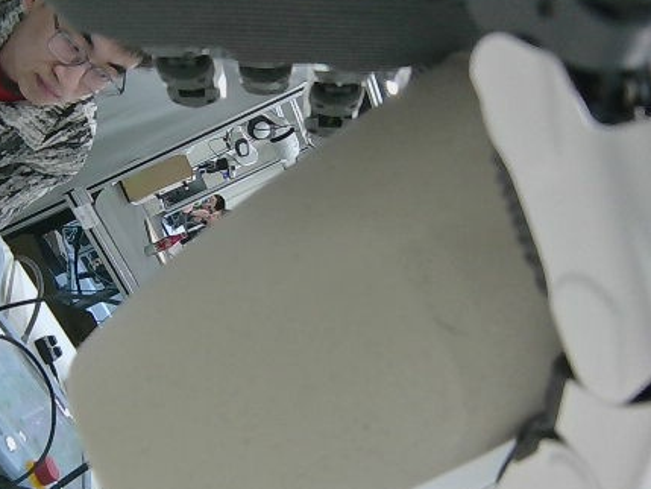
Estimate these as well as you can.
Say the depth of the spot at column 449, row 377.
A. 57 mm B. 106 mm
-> B
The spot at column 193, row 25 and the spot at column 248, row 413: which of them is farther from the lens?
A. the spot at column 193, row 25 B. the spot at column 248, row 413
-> B
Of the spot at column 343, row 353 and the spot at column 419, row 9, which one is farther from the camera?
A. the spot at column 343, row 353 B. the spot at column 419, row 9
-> A
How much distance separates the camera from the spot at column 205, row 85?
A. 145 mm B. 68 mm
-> A
